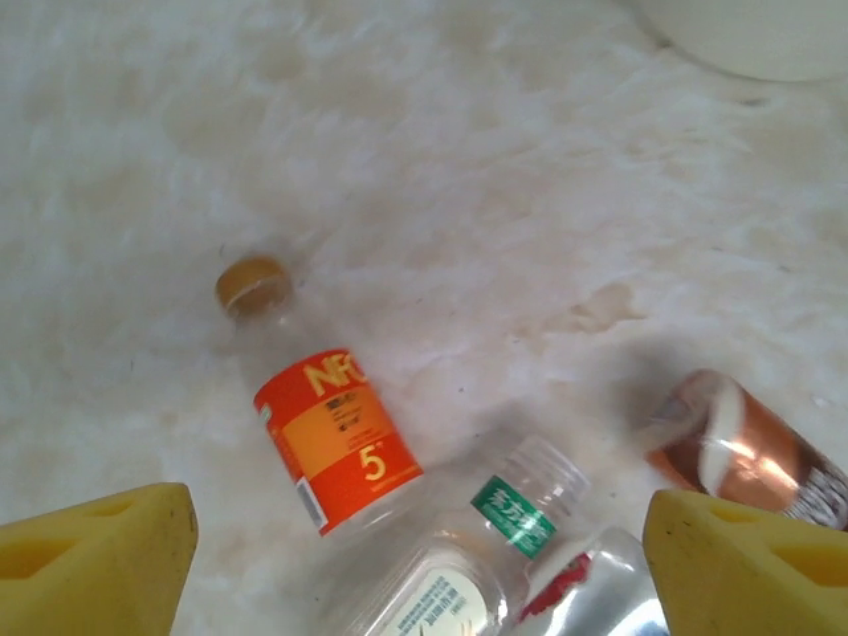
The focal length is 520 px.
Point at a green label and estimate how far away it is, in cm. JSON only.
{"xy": [498, 502], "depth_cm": 24.5}
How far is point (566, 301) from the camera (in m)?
0.313
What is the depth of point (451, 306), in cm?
31.5
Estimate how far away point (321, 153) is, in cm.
34.5
